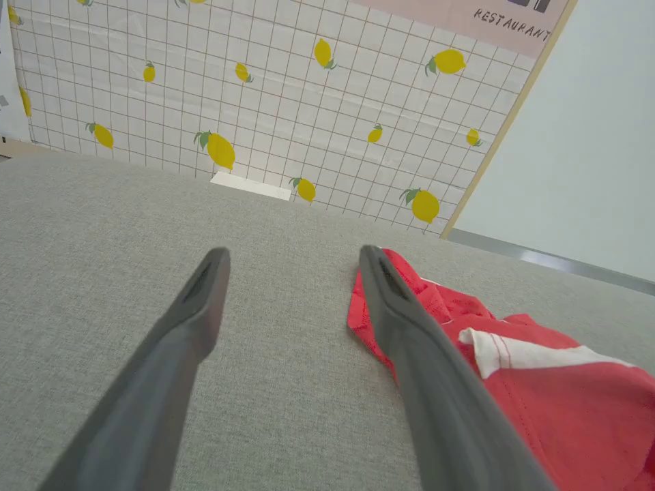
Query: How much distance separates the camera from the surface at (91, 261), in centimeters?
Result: 24.3
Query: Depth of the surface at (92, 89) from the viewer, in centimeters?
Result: 77.2
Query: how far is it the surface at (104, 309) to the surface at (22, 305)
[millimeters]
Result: 52
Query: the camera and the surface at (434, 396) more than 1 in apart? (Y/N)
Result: Y.
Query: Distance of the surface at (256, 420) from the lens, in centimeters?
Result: 19.0
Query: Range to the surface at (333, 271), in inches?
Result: 12.6
